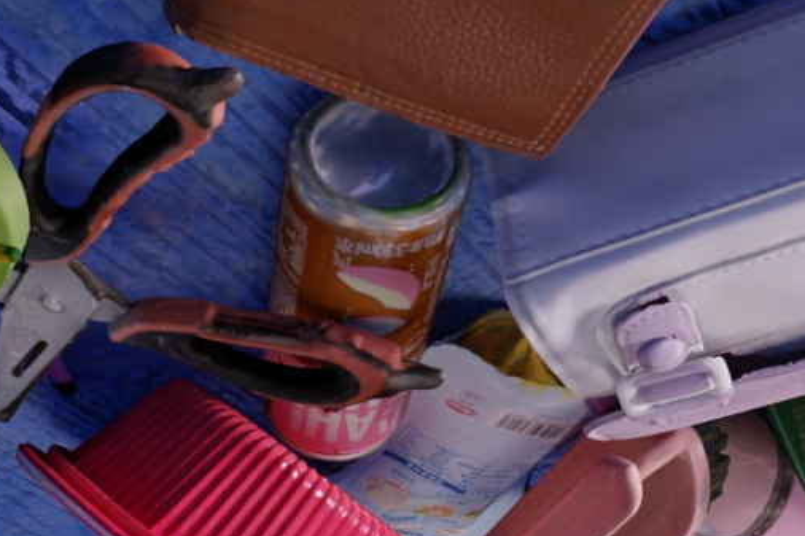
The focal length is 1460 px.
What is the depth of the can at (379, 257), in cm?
49.9
